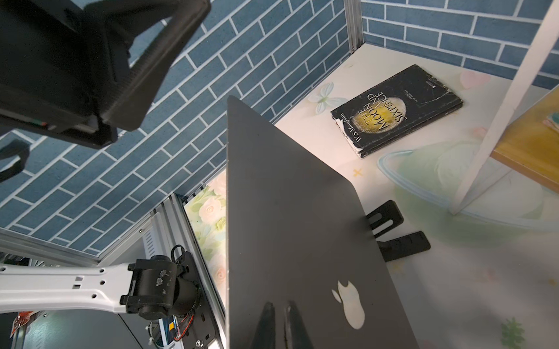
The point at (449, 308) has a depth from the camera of 31.4 cm.
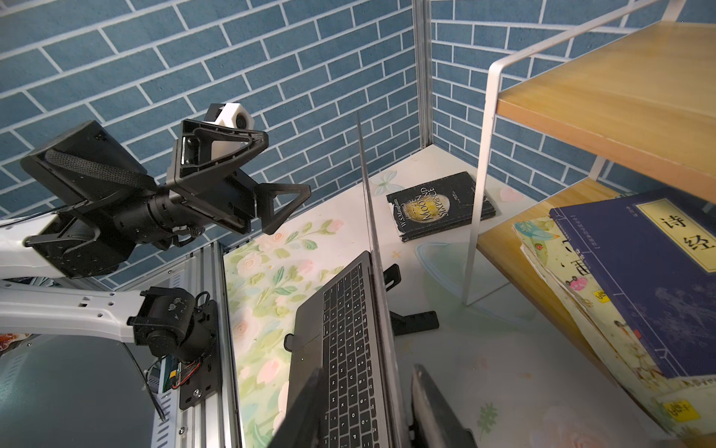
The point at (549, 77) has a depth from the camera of 22.4 cm.
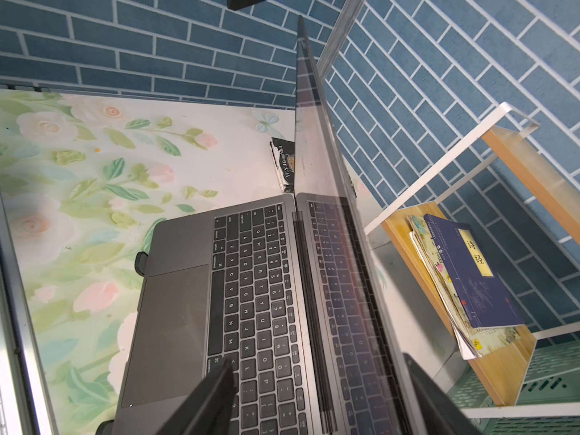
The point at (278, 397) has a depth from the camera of 24.6 cm.
